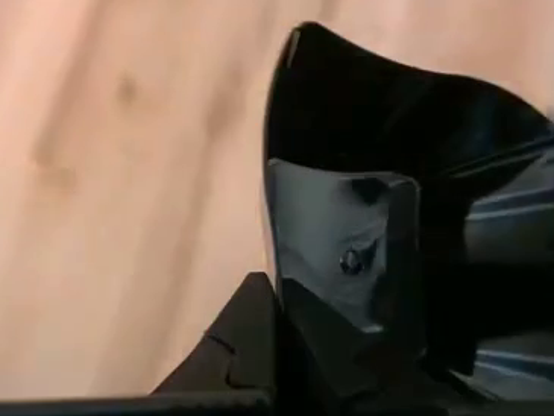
The surface at (248, 193) vs the surface at (548, 261): is the first one nearer the camera?
a) Yes
b) No
Answer:
b
Which is closer to the camera if you compare the surface at (383, 3) and the surface at (237, 386)?
a) the surface at (383, 3)
b) the surface at (237, 386)
Answer:
b
Depth to the surface at (260, 96), please.
a) 71 millimetres
b) 120 millimetres
c) 203 millimetres
d) 344 millimetres
Answer:
d
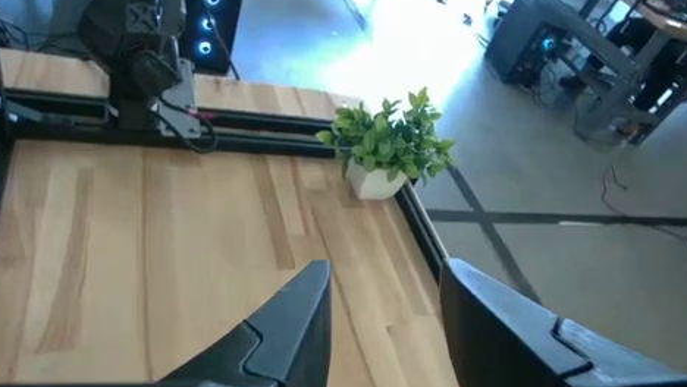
The surface at (611, 226) vs the surface at (78, 346): is the first one nearer the camera?
a) Yes
b) No
Answer:
b
Which is closer to the camera if you compare the surface at (557, 302) and the surface at (38, 56)?
a) the surface at (38, 56)
b) the surface at (557, 302)
Answer:
a
Depth to the surface at (207, 368), please.
a) 111 millimetres
b) 33 millimetres
c) 60 millimetres
Answer:
c
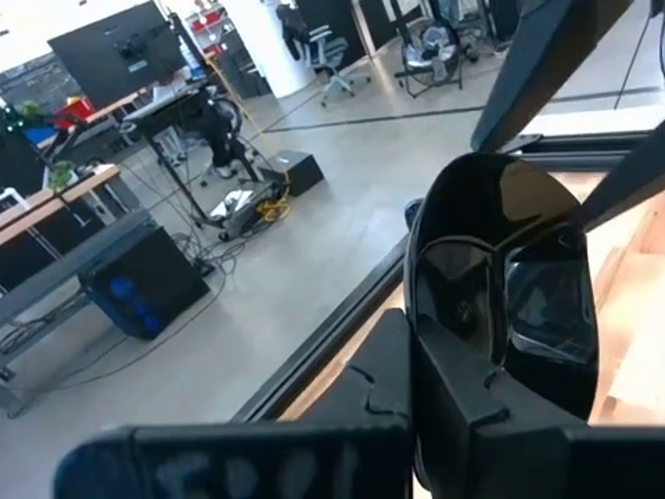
The surface at (276, 135) vs the surface at (367, 233): is the first one nearer the camera?
a) No
b) Yes
Answer:
a
Which is closer to the camera if you compare the surface at (245, 221) and the surface at (226, 348)?
a) the surface at (226, 348)
b) the surface at (245, 221)
Answer:
a
Depth to the surface at (460, 107), please.
a) 3452 millimetres
b) 1642 millimetres
Answer:
a
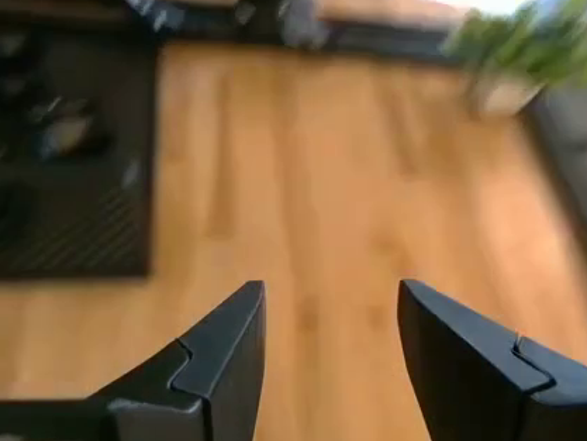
The surface at (361, 202) vs the surface at (341, 393): is the first one nearer the camera?
a) Yes
b) No
Answer:
b
Which is closer to the camera if you compare the surface at (432, 37) and the surface at (393, 181)?
a) the surface at (393, 181)
b) the surface at (432, 37)
Answer:
a
Depth to the surface at (306, 381), please.
a) 392 millimetres
b) 590 millimetres
c) 260 millimetres
Answer:
a
